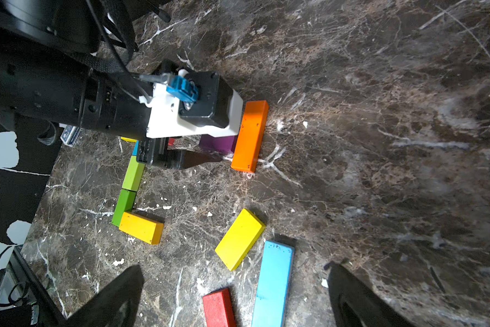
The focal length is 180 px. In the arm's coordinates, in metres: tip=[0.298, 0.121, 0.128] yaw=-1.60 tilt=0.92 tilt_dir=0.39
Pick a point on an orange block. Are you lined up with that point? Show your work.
Orange block: at (256, 108)
Where the gripper would land if lowered vertically: (283, 259)
Offset right in the picture ≈ -0.017 m
Offset up in the picture ≈ 0.169 m
Picture right, in the arm's axes = (cos(yaw), sin(yaw)) = (cos(-1.60), sin(-1.60)) = (-0.029, -1.000)
Picture up, in the arm's axes = (-sin(yaw), cos(yaw)) = (1.000, -0.029)
Move = offset right × picture right + offset up × picture up = -0.017 × (-0.029, -1.000) + 0.169 × (1.000, -0.029) = (0.169, 0.012) m
Target = tip + move = (0.298, 0.121) + (0.169, 0.012) = (0.467, 0.133) m
Distance to move = √(0.169² + 0.012²) = 0.169 m
Lined up (within 0.02 m)? 0.169 ≥ 0.02, so no
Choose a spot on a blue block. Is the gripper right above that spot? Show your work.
Blue block: at (276, 261)
Where the gripper would land if lowered vertically: (283, 259)
Offset right in the picture ≈ -0.007 m
Offset up in the picture ≈ -0.002 m
Picture right, in the arm's axes = (cos(yaw), sin(yaw)) = (cos(-1.60), sin(-1.60)) = (-0.029, -1.000)
Picture up, in the arm's axes = (-sin(yaw), cos(yaw)) = (1.000, -0.029)
Move = offset right × picture right + offset up × picture up = -0.007 × (-0.029, -1.000) + (-0.002) × (1.000, -0.029) = (-0.002, 0.007) m
Target = tip + move = (0.298, 0.121) + (-0.002, 0.007) = (0.296, 0.128) m
Distance to move = √((-0.002)² + 0.007²) = 0.007 m
Lined up (within 0.02 m)? 0.007 < 0.02, so yes
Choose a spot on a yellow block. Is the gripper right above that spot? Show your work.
Yellow block: at (247, 228)
Where the gripper would land if lowered vertically: (283, 259)
Offset right in the picture ≈ -0.038 m
Offset up in the picture ≈ 0.029 m
Picture right, in the arm's axes = (cos(yaw), sin(yaw)) = (cos(-1.60), sin(-1.60)) = (-0.029, -1.000)
Picture up, in the arm's axes = (-sin(yaw), cos(yaw)) = (1.000, -0.029)
Move = offset right × picture right + offset up × picture up = -0.038 × (-0.029, -1.000) + 0.029 × (1.000, -0.029) = (0.030, 0.037) m
Target = tip + move = (0.298, 0.121) + (0.030, 0.037) = (0.328, 0.158) m
Distance to move = √(0.030² + 0.037²) = 0.048 m
Lined up (within 0.02 m)? 0.048 ≥ 0.02, so no
